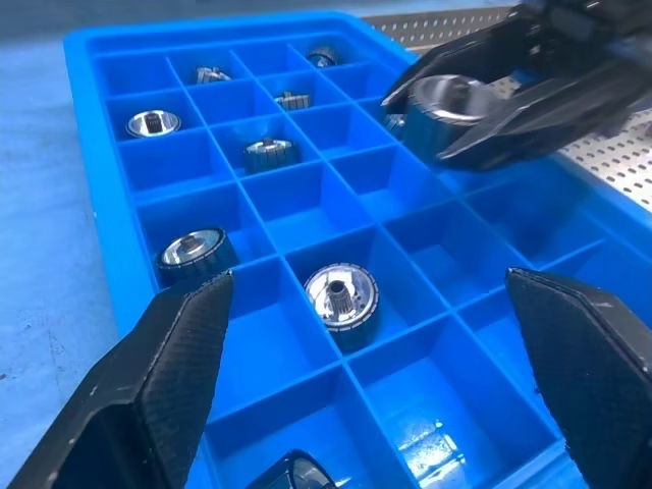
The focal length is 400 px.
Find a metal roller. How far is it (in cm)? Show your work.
Location: (446, 104)
Endpoints: (404, 142), (472, 78)
Apparent size = √((472 − 404)² + (142 − 78)²) = 93 px
Actual size ≈ 4.0 cm
Depth = focal length × actual size / apparent size = 400 × 4.0 / 93 = 17.2 cm
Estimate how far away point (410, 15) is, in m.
0.46
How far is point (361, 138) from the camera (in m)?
0.28
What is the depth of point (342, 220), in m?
0.23
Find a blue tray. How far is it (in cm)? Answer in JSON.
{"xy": [438, 406], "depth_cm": 17.4}
